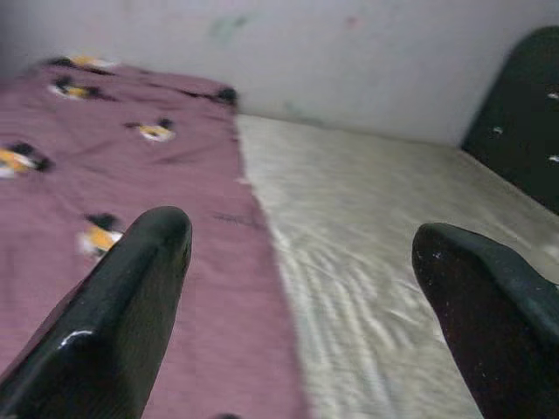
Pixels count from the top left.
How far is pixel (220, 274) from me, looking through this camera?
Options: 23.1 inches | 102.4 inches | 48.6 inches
23.1 inches
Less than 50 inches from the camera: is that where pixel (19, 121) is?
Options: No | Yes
Yes
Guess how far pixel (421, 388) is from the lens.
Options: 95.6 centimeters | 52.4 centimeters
52.4 centimeters
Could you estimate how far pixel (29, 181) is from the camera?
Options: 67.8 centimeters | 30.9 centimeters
67.8 centimeters
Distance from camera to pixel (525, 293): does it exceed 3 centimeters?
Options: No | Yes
Yes
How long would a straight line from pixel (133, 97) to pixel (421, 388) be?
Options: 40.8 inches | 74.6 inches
40.8 inches
